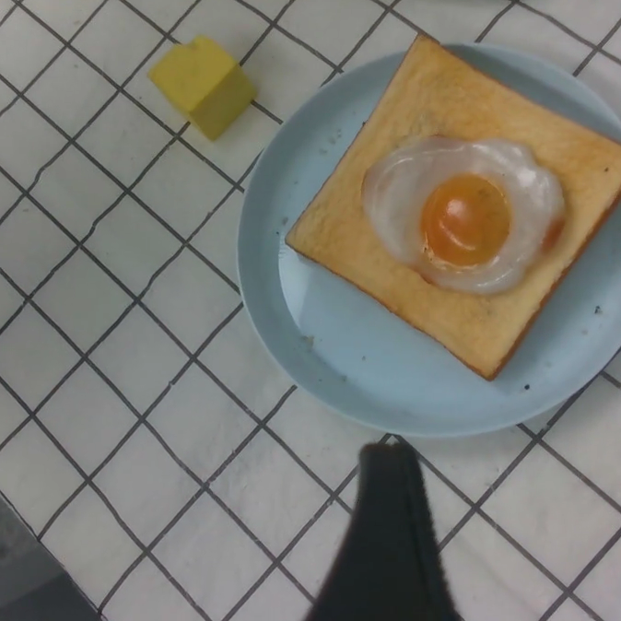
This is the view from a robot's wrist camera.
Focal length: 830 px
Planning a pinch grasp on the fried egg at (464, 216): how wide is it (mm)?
86 millimetres
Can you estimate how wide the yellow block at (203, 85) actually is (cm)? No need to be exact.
5 centimetres
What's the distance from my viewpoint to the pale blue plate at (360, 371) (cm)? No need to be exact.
39 centimetres
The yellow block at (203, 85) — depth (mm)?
422 millimetres
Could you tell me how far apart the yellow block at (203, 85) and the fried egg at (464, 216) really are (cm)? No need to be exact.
15 centimetres
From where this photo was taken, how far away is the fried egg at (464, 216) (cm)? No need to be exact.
36 centimetres
